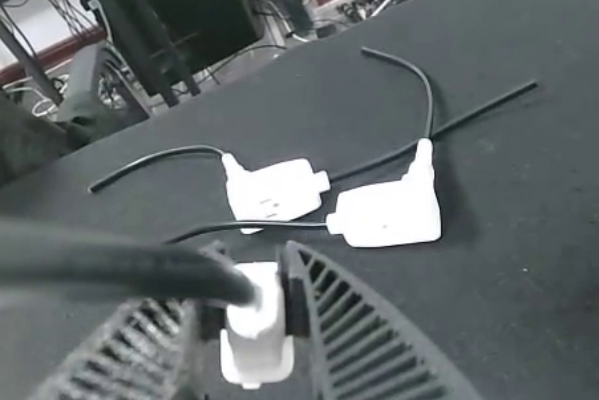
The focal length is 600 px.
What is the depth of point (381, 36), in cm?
42.1
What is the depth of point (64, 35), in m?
1.75
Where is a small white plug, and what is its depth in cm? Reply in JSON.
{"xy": [258, 350], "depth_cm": 12.0}
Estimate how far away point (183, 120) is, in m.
0.44
